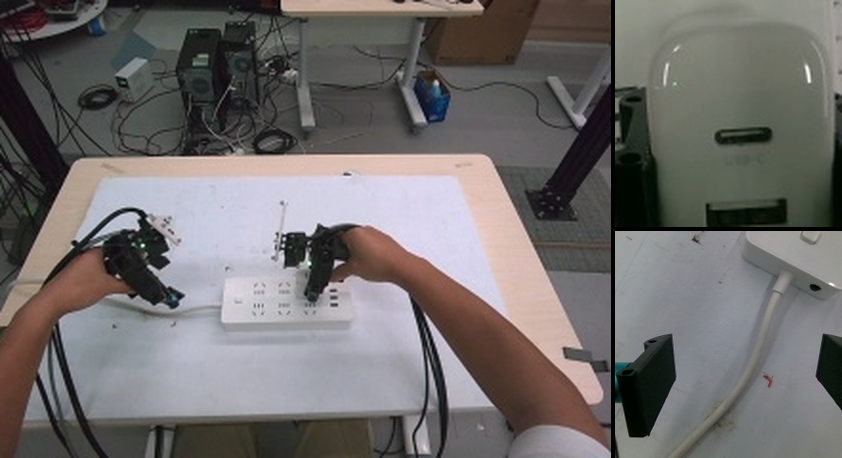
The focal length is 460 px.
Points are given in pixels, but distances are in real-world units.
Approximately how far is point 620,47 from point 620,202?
50 mm

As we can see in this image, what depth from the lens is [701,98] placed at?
0.248 feet

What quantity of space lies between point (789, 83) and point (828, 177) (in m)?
0.018

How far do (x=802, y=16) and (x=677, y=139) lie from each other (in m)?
0.057

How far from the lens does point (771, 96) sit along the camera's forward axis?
76 mm

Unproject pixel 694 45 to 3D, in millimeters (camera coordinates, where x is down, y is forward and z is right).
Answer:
(-11, 75, -6)

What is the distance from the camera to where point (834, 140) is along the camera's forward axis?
3.39 inches

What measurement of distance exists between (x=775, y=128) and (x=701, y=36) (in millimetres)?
19

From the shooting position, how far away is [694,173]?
78 mm

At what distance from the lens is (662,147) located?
77 millimetres

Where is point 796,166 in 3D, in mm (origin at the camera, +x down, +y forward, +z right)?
(9, 79, 11)

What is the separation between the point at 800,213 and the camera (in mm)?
81

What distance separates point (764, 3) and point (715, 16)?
1.3cm

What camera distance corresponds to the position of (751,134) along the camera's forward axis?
0.253ft

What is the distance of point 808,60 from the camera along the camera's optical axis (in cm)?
7.6

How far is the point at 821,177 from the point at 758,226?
0.045 feet

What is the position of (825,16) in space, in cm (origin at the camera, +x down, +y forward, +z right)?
(-2.5, 11.9, 2.4)

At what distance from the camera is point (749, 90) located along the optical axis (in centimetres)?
7.6
